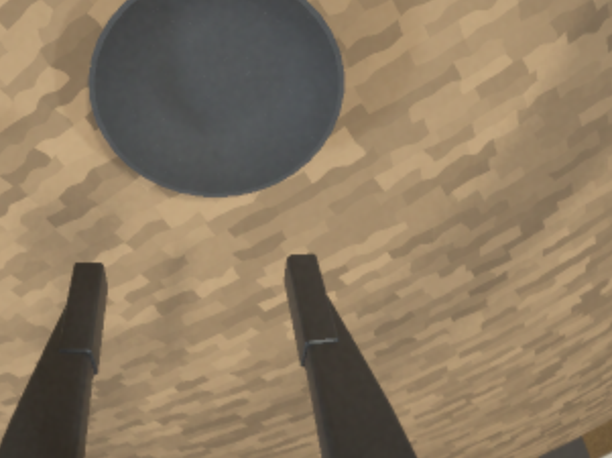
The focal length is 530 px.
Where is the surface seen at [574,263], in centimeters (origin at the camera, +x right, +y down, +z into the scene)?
(23.9, 3.5, 42.7)

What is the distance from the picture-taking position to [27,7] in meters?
0.224

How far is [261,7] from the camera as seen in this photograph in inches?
9.41

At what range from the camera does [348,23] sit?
0.262 m

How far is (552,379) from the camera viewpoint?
563 mm

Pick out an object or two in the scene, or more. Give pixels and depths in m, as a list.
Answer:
- bowl [216,82]: 0.268 m

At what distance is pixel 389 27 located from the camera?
26.7 cm

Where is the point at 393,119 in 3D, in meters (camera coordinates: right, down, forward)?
(0.053, -0.063, 0.305)

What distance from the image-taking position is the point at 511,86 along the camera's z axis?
30.3cm

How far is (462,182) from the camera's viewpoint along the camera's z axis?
0.345 m

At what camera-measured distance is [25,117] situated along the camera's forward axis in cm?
26.4
